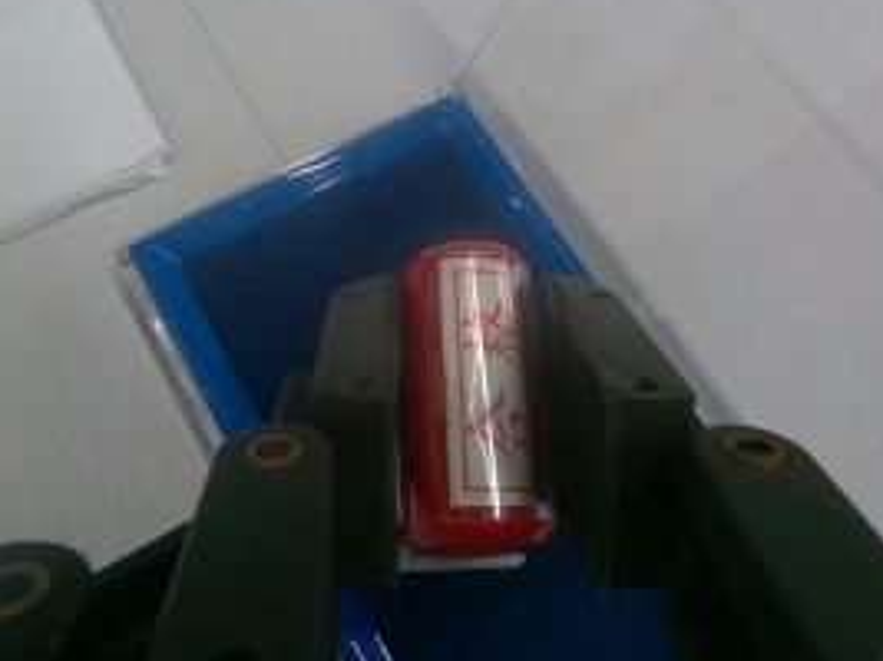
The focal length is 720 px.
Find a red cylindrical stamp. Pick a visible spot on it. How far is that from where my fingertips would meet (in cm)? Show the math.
Where the fingertips would meet: at (462, 338), depth ≈ 11.2 cm
Red cylindrical stamp: at (477, 513), depth ≈ 8.4 cm
Ahead = object depth - fingertip depth = 8.4 - 11.2 = -2.8 cm
Right of the fingertips ≈ 0.0 cm
Down from the fingertips ≈ 1.9 cm
Total distance = sqrt(ahead^2 + right^2 + down^2) = sqrt((-2.8)^2 + 0.0^2 + 1.9^2) = 3.4 cm
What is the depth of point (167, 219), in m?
0.17
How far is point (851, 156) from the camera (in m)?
0.19
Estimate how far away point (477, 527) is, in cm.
8.4
